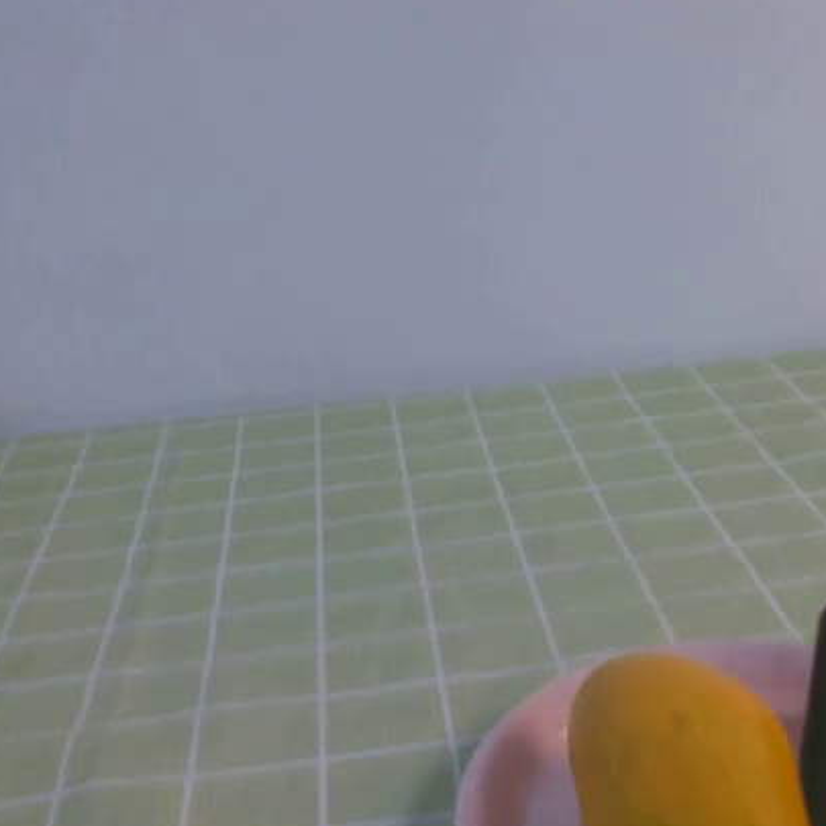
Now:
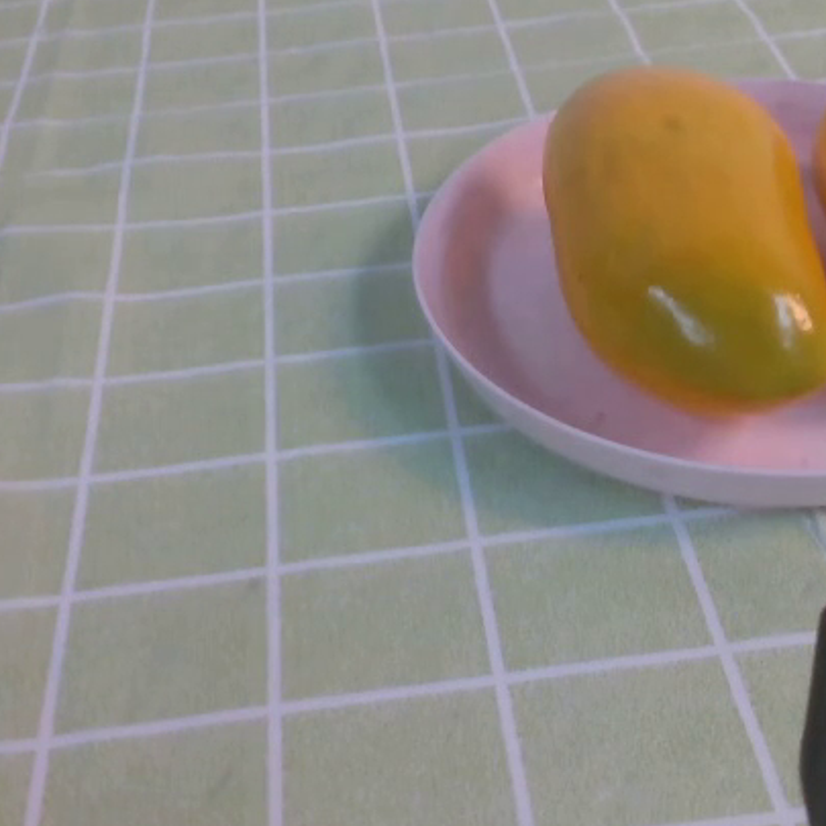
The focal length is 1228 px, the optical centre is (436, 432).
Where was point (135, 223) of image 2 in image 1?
[204, 771]
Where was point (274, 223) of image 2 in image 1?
[329, 770]
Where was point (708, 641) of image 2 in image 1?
out of view
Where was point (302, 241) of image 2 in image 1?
[354, 790]
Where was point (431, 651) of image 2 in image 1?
out of view
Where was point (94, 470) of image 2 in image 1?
out of view
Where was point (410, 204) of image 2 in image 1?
[452, 752]
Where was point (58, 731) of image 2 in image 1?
out of view
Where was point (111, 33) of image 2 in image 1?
[188, 580]
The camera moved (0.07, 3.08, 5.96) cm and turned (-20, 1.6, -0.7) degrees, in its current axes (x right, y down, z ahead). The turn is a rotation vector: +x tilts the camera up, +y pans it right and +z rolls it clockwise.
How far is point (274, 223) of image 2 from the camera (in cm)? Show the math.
Match in image 1: (329, 770)
Lens distortion: small
Without the rotation = (329, 770) rotated by (20, -1.6, 0.7) degrees = (297, 332)
Shift in y = 332 - 223 = 109 px
Pixels from centre = 332 - 432 = -100 px
Depth = (focal length * move down - pixels from centre * move ahead) / shift = (1228 * 3.08 - (-100) * 5.96) / 109 = (3782.24 - (-596)) / 109 = 4378.24 / 109 = 40.2 cm
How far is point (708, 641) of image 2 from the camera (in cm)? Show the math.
Match in image 1: out of view, so can't triangulate
Depth: about 26.8 cm
